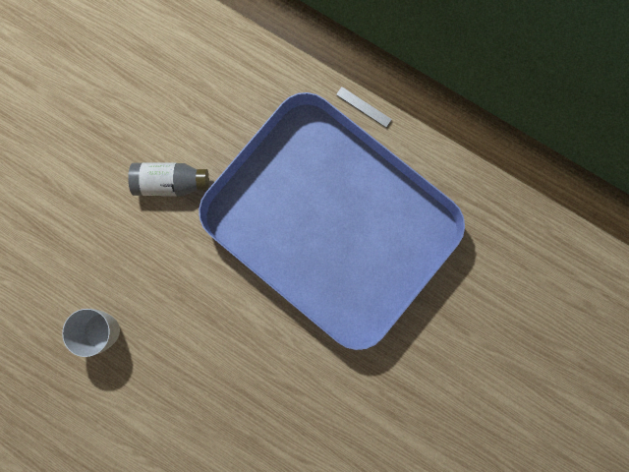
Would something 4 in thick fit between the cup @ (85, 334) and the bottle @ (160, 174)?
Yes.

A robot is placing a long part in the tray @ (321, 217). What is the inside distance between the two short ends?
12 in.

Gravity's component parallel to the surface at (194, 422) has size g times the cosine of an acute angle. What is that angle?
90°.

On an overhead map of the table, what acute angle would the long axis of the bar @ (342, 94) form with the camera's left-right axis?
34°.

